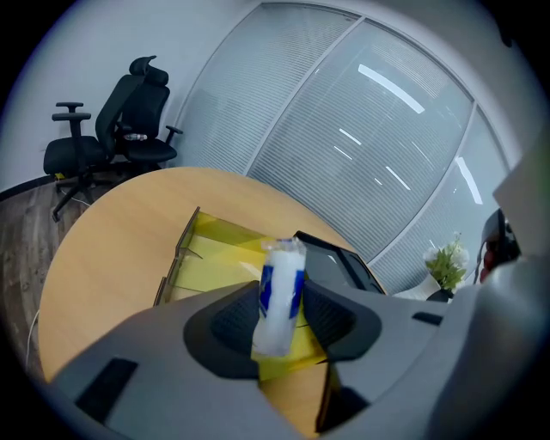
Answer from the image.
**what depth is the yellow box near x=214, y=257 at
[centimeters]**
18.7

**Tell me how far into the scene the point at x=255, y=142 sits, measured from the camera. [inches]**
32.0

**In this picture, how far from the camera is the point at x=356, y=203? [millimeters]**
723

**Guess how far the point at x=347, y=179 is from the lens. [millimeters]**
704

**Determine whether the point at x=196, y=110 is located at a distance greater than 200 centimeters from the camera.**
Nope

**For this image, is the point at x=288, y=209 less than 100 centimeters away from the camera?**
Yep

